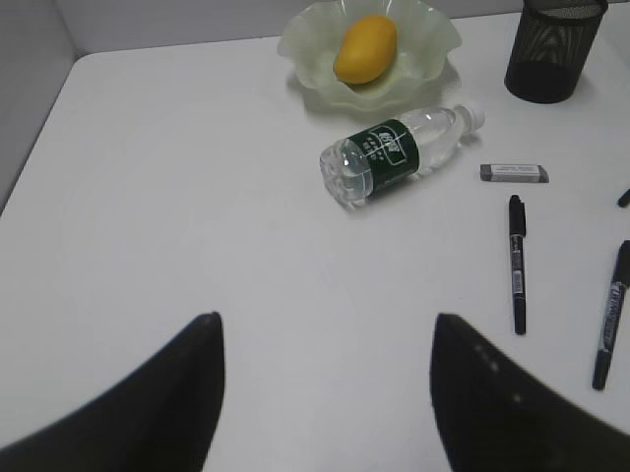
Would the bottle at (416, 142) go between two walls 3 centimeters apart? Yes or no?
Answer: No.
